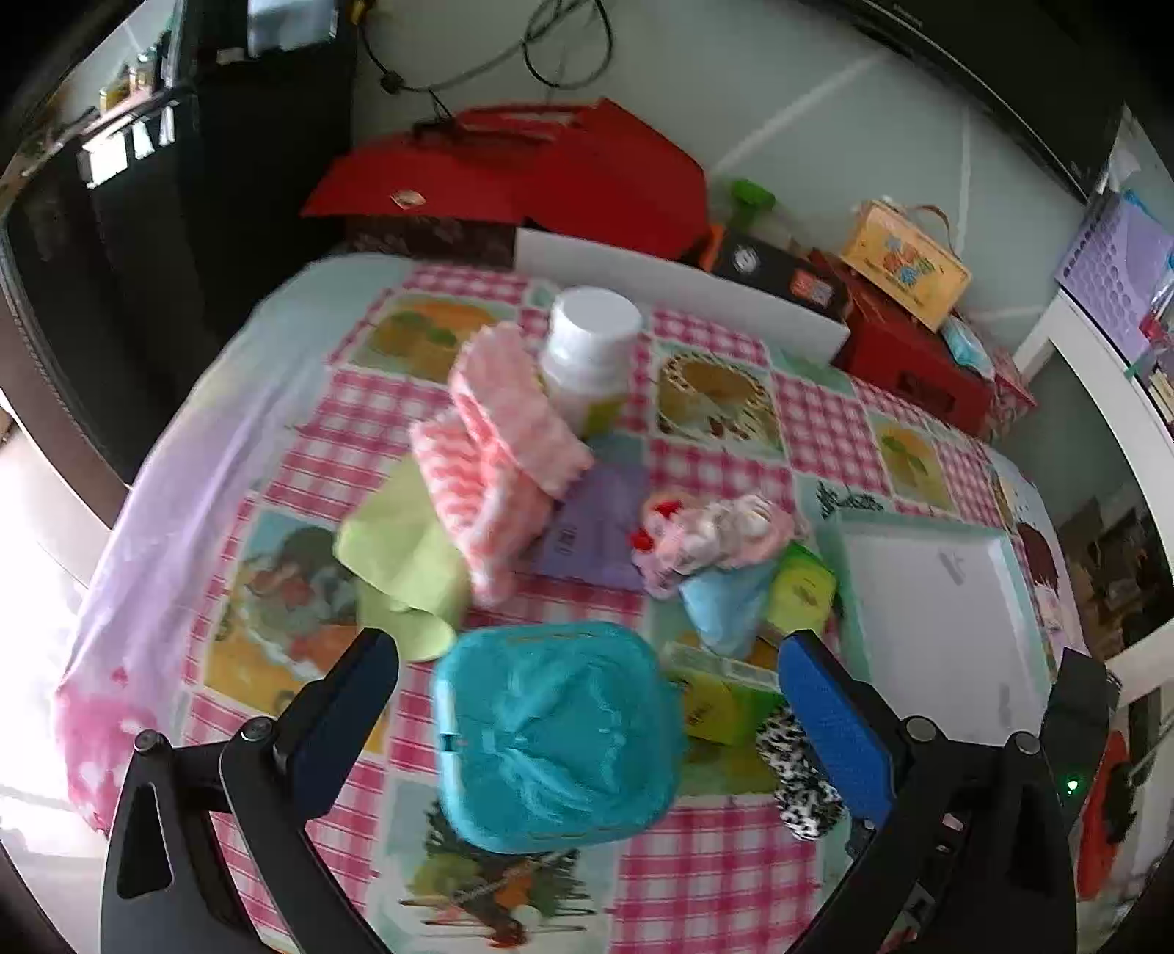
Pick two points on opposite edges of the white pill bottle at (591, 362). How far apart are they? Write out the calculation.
Actual size ~ 5.3 cm
Endpoints: (541, 349), (628, 373)
Size in the image = sqrt((628 - 541)**2 + (373 - 349)**2) = 90 px
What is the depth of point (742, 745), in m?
0.221
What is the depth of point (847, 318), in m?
0.522
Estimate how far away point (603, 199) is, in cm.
39.6
